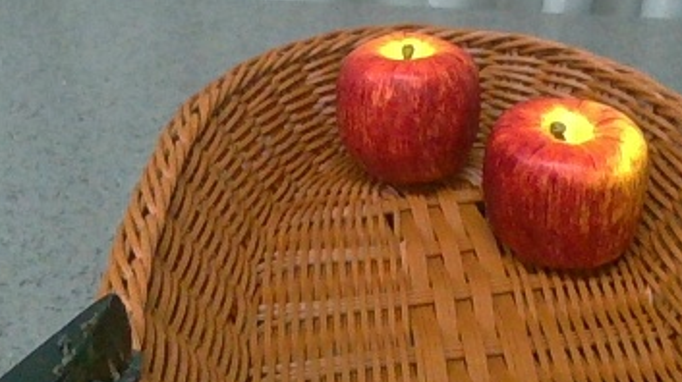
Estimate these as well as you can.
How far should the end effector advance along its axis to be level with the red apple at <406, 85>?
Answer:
22.9 cm
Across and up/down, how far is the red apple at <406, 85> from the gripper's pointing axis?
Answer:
right: 0.7 cm, down: 7.8 cm
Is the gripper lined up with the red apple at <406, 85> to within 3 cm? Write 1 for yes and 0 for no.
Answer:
0
